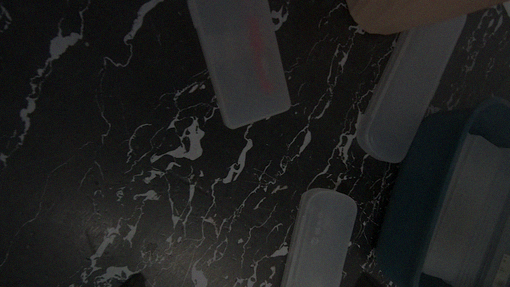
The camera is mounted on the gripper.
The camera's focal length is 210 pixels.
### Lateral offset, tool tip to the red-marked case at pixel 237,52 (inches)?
0.5 left

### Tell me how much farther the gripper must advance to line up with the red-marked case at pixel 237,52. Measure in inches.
6.0

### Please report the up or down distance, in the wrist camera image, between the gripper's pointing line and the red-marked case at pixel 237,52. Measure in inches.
3.3 up

